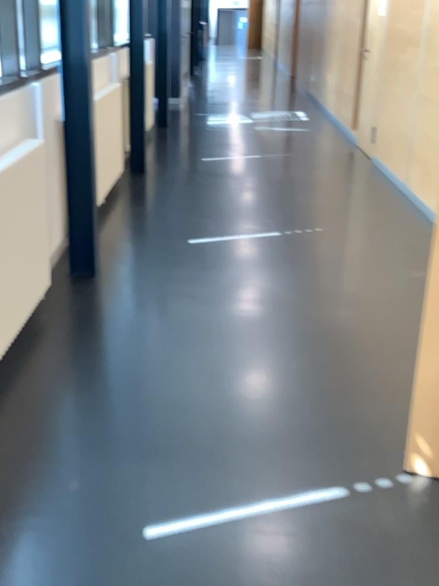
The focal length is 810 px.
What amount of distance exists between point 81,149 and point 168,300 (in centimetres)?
95

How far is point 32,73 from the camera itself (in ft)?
13.4

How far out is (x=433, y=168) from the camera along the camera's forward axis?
97.0 inches

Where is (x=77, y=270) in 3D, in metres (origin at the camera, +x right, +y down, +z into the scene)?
(-0.81, -0.13, 4.59)

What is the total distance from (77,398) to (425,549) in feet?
4.76

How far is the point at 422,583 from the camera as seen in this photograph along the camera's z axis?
86.2 inches

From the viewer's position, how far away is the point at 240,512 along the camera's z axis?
247 cm

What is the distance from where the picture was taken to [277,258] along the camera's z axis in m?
4.97

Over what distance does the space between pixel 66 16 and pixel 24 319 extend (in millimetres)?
1580

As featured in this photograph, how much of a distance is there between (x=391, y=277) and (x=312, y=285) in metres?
0.46

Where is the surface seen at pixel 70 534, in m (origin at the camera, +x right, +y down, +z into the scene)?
(-0.44, 0.71, 2.33)

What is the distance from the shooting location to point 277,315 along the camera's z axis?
410 cm

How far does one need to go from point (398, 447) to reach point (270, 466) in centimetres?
49

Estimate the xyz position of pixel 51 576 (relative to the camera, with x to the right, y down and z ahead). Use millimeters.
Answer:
(-453, 765, 2145)

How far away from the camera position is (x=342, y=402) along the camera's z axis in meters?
3.21

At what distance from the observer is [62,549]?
89.0 inches

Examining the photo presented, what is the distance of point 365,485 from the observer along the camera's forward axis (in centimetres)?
266
